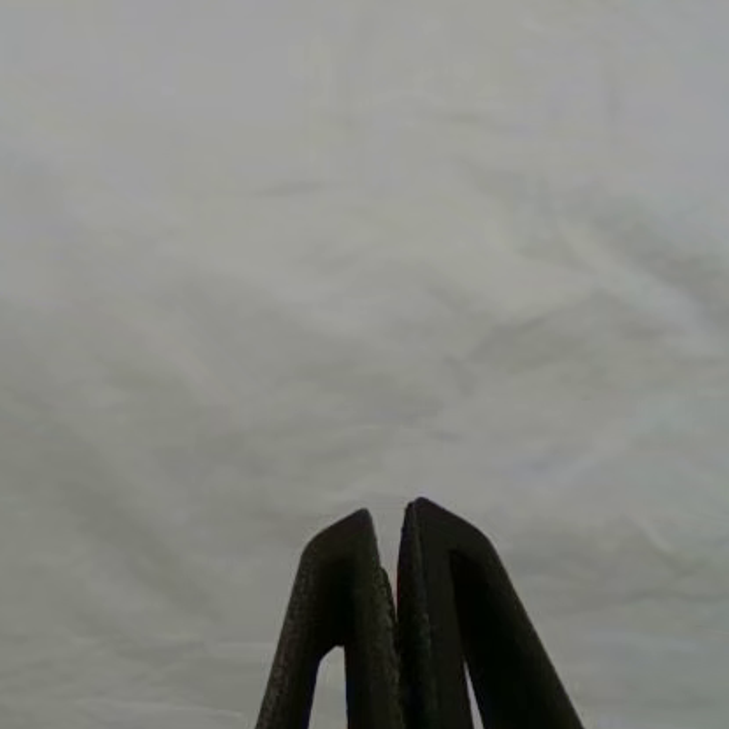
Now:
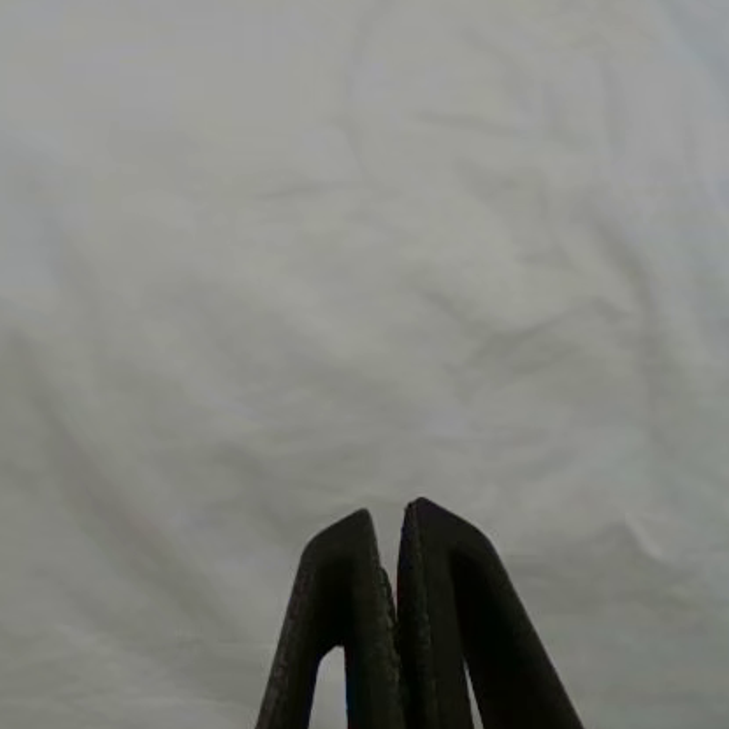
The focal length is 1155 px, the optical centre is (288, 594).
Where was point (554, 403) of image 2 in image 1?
[554, 399]
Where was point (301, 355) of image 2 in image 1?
[301, 351]
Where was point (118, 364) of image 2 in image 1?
[118, 360]
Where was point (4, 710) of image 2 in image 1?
[2, 708]
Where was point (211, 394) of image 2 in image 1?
[211, 390]
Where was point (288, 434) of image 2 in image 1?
[289, 430]
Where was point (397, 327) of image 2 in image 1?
[398, 323]
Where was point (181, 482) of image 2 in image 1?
[181, 478]
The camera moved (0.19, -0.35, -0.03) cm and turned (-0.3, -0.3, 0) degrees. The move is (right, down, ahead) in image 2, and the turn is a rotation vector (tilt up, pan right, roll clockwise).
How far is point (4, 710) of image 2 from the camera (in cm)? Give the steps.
Match in image 1: (2, 708)
Lens distortion: small
Corrected for the turn = (2, 708) rotated by (0.3, 0.3, 0) degrees = (9, 702)
Disparity in y = 702 - 710 = -8 px, too small to triangulate
Estimated depth ~ 45.1 cm
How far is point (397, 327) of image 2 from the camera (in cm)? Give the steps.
Match in image 1: (398, 323)
Lens distortion: small
Corrected for the turn = (398, 323) rotated by (0.3, 0.3, 0) degrees = (404, 316)
Disparity in y = 316 - 327 = -11 px
Pixels from centre = 316 - 594 = -278 px
Depth = (focal length * move down - pixels from centre * move ahead) / disparity = (1155 * (-0.35) - (-278) * (-0.03)) / (-11) = (-404.25 - 8.34) / (-11) = -412.59 / (-11) = 37.5 cm
